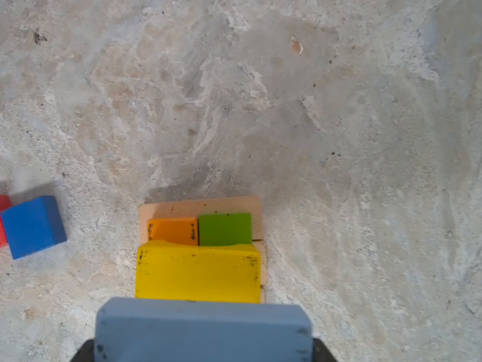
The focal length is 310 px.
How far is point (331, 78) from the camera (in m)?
0.206
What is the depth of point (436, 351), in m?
0.194
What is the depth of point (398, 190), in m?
0.200
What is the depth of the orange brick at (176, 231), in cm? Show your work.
Physical size ≈ 2.8 cm
Edges: (148, 231), (198, 231)
Size in pixels = 198 - 148 = 50 px
Distance from the camera = focal length · physical size / size in pixels = 310 · 2.8 / 50 = 17.4 cm
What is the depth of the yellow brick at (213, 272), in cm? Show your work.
Physical size ≈ 5.7 cm
Edges: (137, 269), (259, 274)
Size in pixels = √((259 - 137)² + (274 - 269)²) = 122 px
Distance from the camera = focal length · physical size / size in pixels = 310 · 5.7 / 122 = 14.5 cm
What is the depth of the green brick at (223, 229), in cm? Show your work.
Physical size ≈ 2.9 cm
Edges: (198, 230), (251, 228)
Size in pixels = √((251 - 198)² + (230 - 228)²) = 53 px
Distance from the camera = focal length · physical size / size in pixels = 310 · 2.9 / 53 = 17.0 cm
